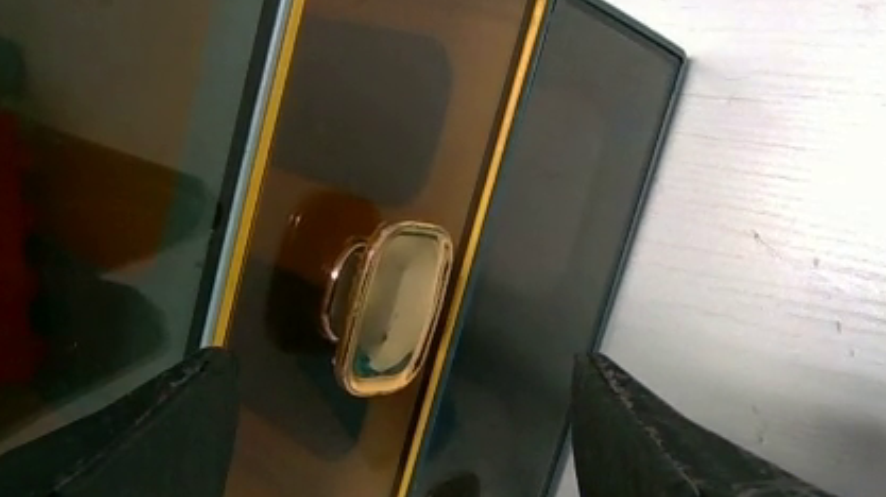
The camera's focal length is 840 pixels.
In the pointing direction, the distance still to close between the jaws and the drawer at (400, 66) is 6.1 centimeters.
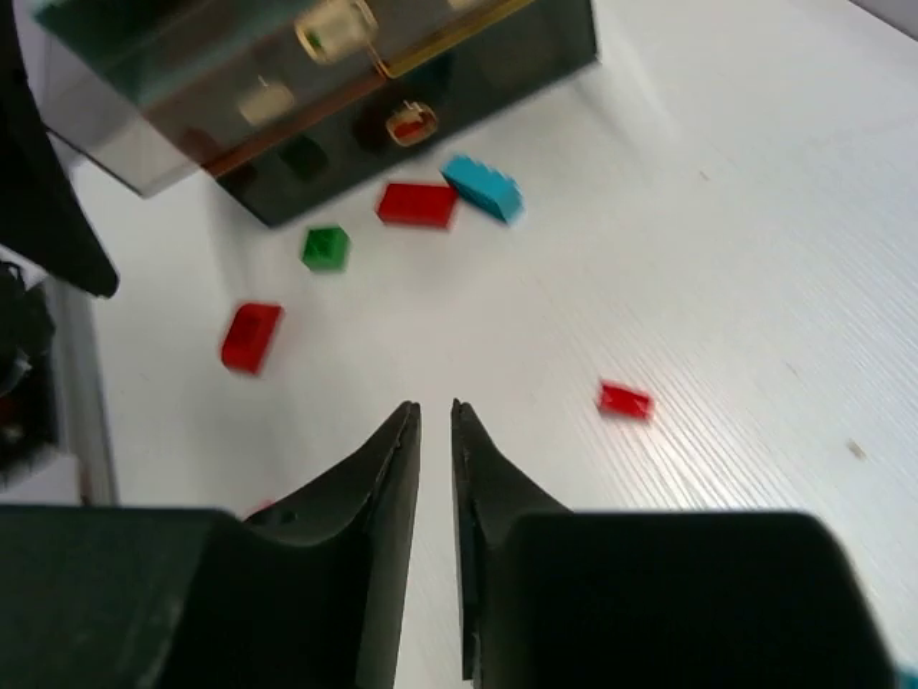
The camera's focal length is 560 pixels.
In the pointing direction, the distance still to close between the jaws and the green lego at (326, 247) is 28.6 centimeters.
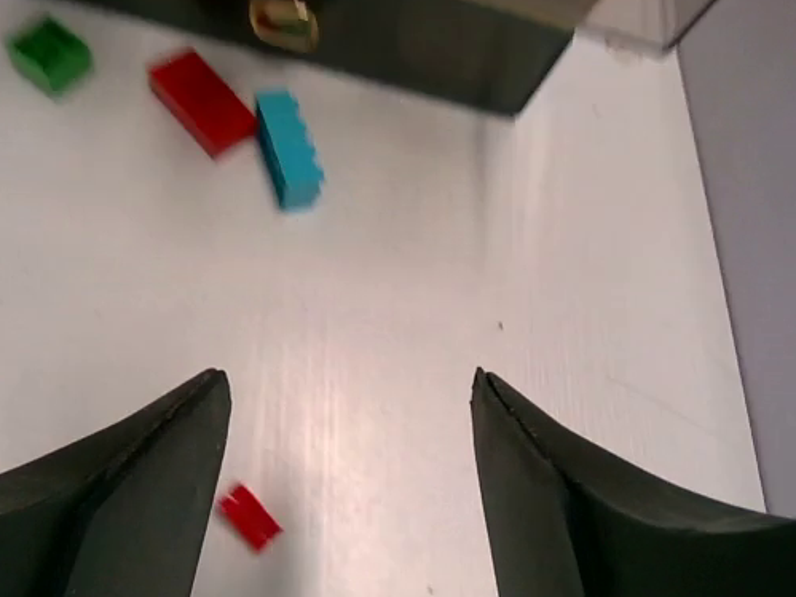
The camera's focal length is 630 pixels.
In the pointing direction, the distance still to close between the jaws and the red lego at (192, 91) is 23.7 centimeters.
